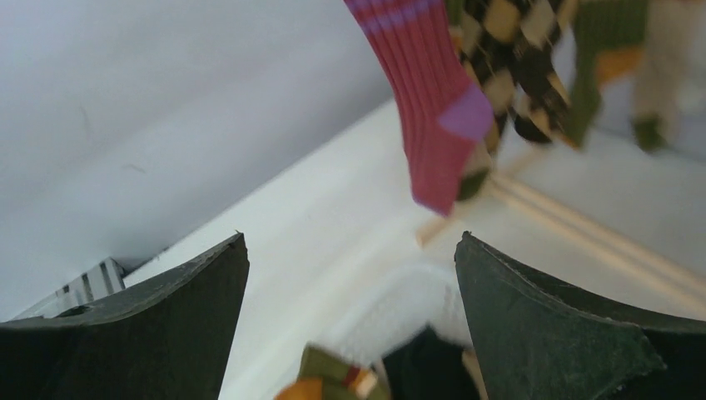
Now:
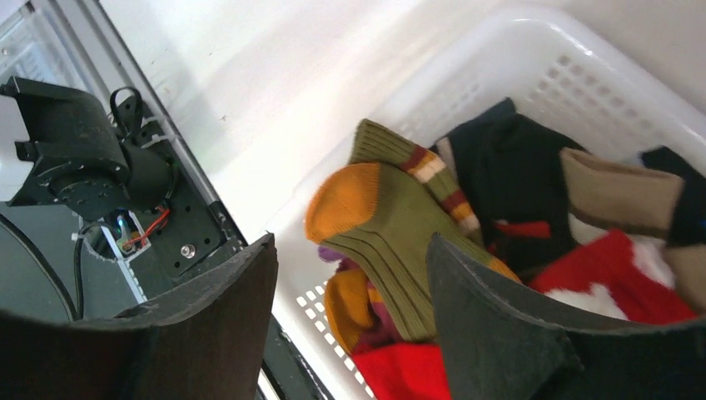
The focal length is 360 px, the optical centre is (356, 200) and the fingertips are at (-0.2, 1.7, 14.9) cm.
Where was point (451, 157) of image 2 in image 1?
[385, 374]
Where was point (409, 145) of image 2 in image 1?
[346, 364]
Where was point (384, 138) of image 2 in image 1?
[325, 359]
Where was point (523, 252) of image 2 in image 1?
out of view
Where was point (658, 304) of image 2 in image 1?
out of view
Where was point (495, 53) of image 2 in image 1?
[404, 290]
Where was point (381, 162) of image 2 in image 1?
[324, 378]
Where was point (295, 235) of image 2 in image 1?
out of view
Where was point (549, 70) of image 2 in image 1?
[445, 297]
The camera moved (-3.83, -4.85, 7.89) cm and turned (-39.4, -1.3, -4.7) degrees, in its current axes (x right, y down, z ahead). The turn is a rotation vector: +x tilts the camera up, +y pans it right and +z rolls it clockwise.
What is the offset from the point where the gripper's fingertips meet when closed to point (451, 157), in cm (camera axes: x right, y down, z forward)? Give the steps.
Match in image 1: (385, 374)
Lens distortion: small
Corrected for the turn = (385, 374) rotated by (39.4, 1.3, 4.7) degrees = (388, 115)
Disparity in x = 388 - 451 = -63 px
Pixels from centre = 388 - 356 = 32 px
Depth = (focal length * move right - pixels from centre * move ahead) / disparity = (360 * (-3.83) - 32 * 7.89) / (-63) = (-1378.8 - 252.48) / (-63) = -1631.28 / (-63) = 25.9 cm
Right of the camera = (x - centre x) * depth / focal length = (451 - 356) * 25.9 / 360 = 6.8 cm
Down from the camera = (y - centre y) * depth / focal length = (157 - 200) * 25.9 / 360 = -3.1 cm
From the fingertips = (right, down, depth) - fingertips = (6.8, -3.1, 25.9) - (-0.2, 1.7, 14.9) = (7.0, -4.8, 11.0) cm
Is that point where the fingertips would close? no
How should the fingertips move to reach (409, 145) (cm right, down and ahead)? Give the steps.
Match in image 1: (346, 364)
Lens distortion: small
Corrected for the turn = (346, 364) rotated by (39.4, 1.3, 4.7) degrees = (352, 103)
Disparity in x = 352 - 409 = -57 px
Pixels from centre = 352 - 356 = -4 px
Depth = (focal length * move right - pixels from centre * move ahead) / disparity = (360 * (-3.83) - (-4) * 7.89) / (-57) = (-1378.8 - (-31.56)) / (-57) = -1347.24 / (-57) = 23.6 cm
Right of the camera = (x - centre x) * depth / focal length = (409 - 356) * 23.6 / 360 = 3.5 cm
Down from the camera = (y - centre y) * depth / focal length = (145 - 200) * 23.6 / 360 = -3.6 cm
From the fingertips = (right, down, depth) - fingertips = (3.5, -3.6, 23.6) - (-0.2, 1.7, 14.9) = (3.7, -5.3, 8.7) cm
Is that point where the fingertips would close? no
